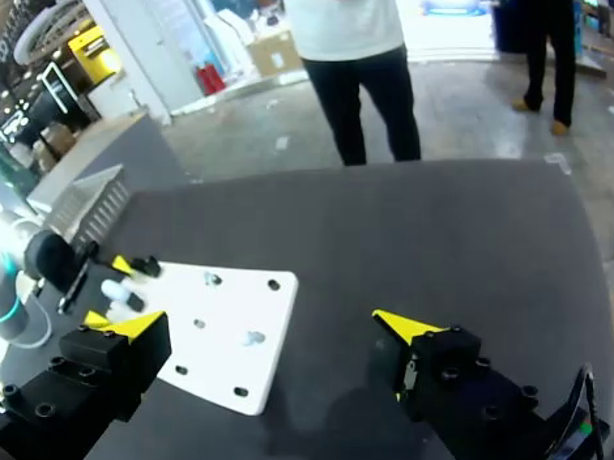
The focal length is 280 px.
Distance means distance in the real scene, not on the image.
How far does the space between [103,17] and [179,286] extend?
366.3cm

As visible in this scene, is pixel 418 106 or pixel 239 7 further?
pixel 239 7

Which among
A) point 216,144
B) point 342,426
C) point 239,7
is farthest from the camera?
point 239,7

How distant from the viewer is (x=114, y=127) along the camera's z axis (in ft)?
3.97

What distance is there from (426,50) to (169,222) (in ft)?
9.86

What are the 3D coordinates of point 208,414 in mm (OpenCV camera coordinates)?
(-96, 193, 226)

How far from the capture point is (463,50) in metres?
2.08

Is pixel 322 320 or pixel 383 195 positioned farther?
pixel 383 195

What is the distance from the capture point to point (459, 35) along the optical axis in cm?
212.2

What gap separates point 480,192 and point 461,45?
2954 millimetres

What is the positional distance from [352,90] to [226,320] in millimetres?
877

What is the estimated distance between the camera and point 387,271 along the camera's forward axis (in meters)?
0.28

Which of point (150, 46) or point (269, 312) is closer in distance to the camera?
point (269, 312)

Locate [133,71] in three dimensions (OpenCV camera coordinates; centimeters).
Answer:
(-214.6, -201.4, 256.4)

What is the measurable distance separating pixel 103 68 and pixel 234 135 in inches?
154.63

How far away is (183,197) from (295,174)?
0.23 meters

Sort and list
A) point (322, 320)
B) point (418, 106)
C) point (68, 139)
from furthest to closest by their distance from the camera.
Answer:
point (68, 139) → point (418, 106) → point (322, 320)

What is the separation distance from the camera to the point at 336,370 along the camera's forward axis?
0.751 ft

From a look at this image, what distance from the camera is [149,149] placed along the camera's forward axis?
3.890ft

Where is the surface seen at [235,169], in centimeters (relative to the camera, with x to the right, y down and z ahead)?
(-50.4, -43.4, 189.9)

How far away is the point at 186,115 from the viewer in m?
3.23

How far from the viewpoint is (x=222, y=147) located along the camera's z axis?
2199mm

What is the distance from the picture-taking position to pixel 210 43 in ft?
9.20
